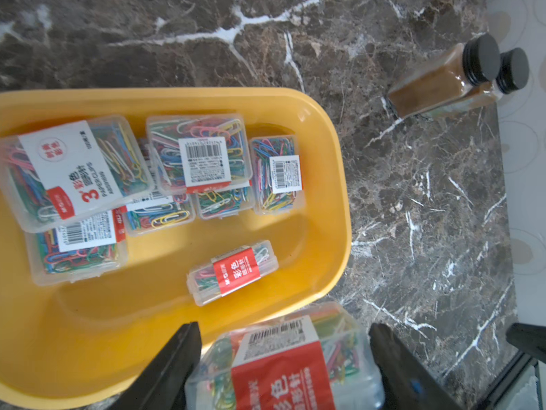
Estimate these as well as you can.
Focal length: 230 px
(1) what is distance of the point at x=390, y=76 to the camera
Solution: 31.0 cm
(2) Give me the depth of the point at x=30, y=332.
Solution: 14.7 cm
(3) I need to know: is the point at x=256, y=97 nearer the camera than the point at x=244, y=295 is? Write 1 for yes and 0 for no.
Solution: 1
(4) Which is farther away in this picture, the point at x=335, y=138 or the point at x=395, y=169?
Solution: The point at x=395, y=169
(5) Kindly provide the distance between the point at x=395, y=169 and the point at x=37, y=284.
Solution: 37.9 cm
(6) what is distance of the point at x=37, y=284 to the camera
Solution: 15.9 cm
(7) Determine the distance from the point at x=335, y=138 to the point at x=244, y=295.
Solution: 15.3 cm
